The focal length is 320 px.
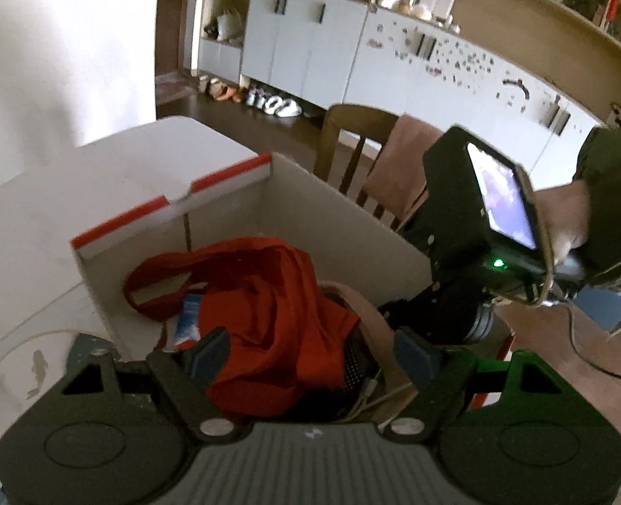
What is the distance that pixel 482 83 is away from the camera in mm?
1365

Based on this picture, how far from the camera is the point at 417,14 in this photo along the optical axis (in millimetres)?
1461

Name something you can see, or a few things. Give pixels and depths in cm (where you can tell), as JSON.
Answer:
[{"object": "white table", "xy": [77, 207], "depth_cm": 35.1}, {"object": "red cloth bag", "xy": [272, 312]}, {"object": "wooden chair", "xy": [363, 134], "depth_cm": 69.8}, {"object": "pink cloth", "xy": [402, 165], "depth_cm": 66.0}]

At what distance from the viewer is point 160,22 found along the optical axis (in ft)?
7.018

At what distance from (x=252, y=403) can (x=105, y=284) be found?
156 mm

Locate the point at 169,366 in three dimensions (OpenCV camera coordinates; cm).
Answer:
(-4.1, 3.3, 8.5)

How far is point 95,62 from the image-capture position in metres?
0.826

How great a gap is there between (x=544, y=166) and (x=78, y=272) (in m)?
1.903

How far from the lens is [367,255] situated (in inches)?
11.33

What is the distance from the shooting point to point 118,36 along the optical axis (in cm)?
83.2

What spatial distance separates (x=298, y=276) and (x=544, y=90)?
1723mm

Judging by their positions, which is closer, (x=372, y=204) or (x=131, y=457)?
(x=131, y=457)

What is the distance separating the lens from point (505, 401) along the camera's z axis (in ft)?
0.200

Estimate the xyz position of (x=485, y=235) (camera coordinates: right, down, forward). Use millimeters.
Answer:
(78, -8, 130)

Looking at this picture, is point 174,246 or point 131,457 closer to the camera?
point 131,457

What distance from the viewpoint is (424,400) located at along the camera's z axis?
68mm

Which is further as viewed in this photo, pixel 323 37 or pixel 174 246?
pixel 323 37

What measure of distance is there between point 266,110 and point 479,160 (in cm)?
238.7
